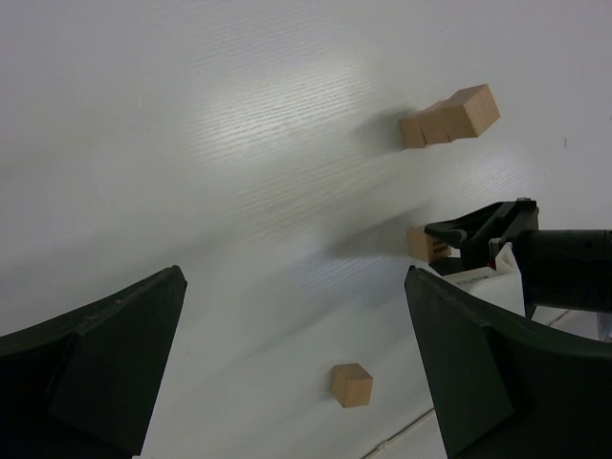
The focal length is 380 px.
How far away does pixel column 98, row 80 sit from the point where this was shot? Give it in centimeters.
25.9
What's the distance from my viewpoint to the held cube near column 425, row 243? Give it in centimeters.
36.9
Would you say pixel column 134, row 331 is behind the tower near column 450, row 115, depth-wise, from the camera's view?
nope
